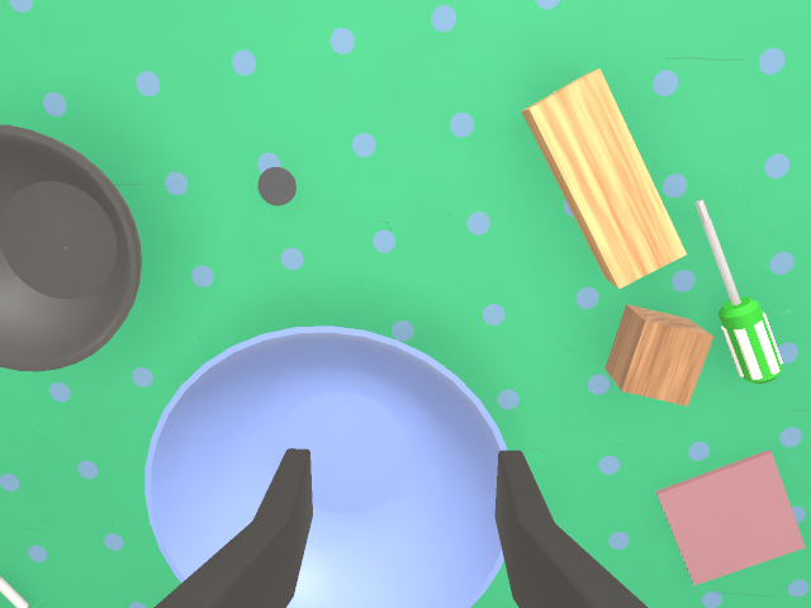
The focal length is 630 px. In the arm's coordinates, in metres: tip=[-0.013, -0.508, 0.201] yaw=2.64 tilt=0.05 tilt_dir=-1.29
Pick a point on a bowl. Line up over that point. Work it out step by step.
Bowl: at (366, 464)
Going straight down, the gripper lands at: (417, 314)
Error right in the image ≈ -0.027 m
Error up in the image ≈ -0.086 m
Image right, in the arm's axes = (cos(yaw), sin(yaw)) = (cos(2.64), sin(2.64)) = (-0.877, 0.481)
Image up, in the arm's axes = (-sin(yaw), cos(yaw)) = (-0.481, -0.877)
Move = error right × image right + error up × image up = -0.027 × (-0.877, 0.481) + (-0.086) × (-0.481, -0.877) = (0.065, 0.062) m
Target = tip + move = (-0.013, -0.508) + (0.065, 0.062) = (0.052, -0.446) m
Distance to move = √(0.065² + 0.062²) = 0.090 m
Lined up before moving (within 0.02 m)? 0.090 ≥ 0.02, so no
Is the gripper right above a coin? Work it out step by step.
Coin: at (276, 186)
Going straight down, the gripper lands at: (417, 314)
Error right in the image ≈ -0.071 m
Error up in the image ≈ 0.066 m
Image right, in the arm's axes = (cos(yaw), sin(yaw)) = (cos(2.64), sin(2.64)) = (-0.877, 0.481)
Image up, in the arm's axes = (-sin(yaw), cos(yaw)) = (-0.481, -0.877)
Move = error right × image right + error up × image up = -0.071 × (-0.877, 0.481) + 0.066 × (-0.481, -0.877) = (0.031, -0.092) m
Target = tip + move = (-0.013, -0.508) + (0.031, -0.092) = (0.018, -0.600) m
Distance to move = √(0.031² + (-0.092)²) = 0.097 m
Lined up (within 0.02 m)? 0.097 ≥ 0.02, so no
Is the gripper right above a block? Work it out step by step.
Block: at (605, 180)
Going straight down, the gripper lands at: (417, 314)
Error right in the image ≈ 0.085 m
Error up in the image ≈ 0.073 m
Image right, in the arm's axes = (cos(yaw), sin(yaw)) = (cos(2.64), sin(2.64)) = (-0.877, 0.481)
Image up, in the arm's axes = (-sin(yaw), cos(yaw)) = (-0.481, -0.877)
Move = error right × image right + error up × image up = 0.085 × (-0.877, 0.481) + 0.073 × (-0.481, -0.877) = (-0.110, -0.023) m
Target = tip + move = (-0.013, -0.508) + (-0.110, -0.023) = (-0.123, -0.531) m
Distance to move = √((-0.110)² + (-0.023)²) = 0.112 m
Lined up (within 0.02 m)? 0.112 ≥ 0.02, so no
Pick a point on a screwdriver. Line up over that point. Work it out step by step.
Screwdriver: at (743, 321)
Going straight down, the gripper lands at: (417, 314)
Error right in the image ≈ 0.160 m
Error up in the image ≈ 0.006 m
Image right, in the arm's axes = (cos(yaw), sin(yaw)) = (cos(2.64), sin(2.64)) = (-0.877, 0.481)
Image up, in the arm's axes = (-sin(yaw), cos(yaw)) = (-0.481, -0.877)
Move = error right × image right + error up × image up = 0.160 × (-0.877, 0.481) + 0.006 × (-0.481, -0.877) = (-0.143, 0.072) m
Target = tip + move = (-0.013, -0.508) + (-0.143, 0.072) = (-0.156, -0.436) m
Distance to move = √((-0.143)² + 0.072²) = 0.160 m
Lined up before moving (within 0.02 m)? 0.160 ≥ 0.02, so no
